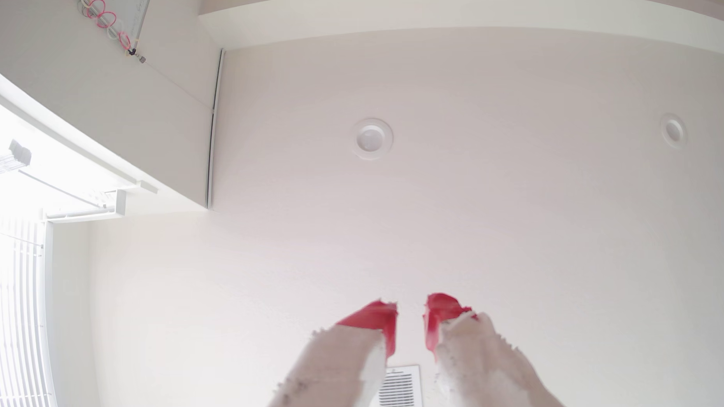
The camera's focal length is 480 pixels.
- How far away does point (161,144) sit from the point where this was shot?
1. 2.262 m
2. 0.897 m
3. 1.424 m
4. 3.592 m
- 2. 0.897 m
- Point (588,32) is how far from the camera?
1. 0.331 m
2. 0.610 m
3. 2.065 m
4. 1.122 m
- 4. 1.122 m
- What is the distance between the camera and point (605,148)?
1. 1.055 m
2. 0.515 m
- 1. 1.055 m
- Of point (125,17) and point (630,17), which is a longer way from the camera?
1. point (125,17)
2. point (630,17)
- 2. point (630,17)
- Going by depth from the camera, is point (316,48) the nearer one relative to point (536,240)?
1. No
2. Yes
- 1. No
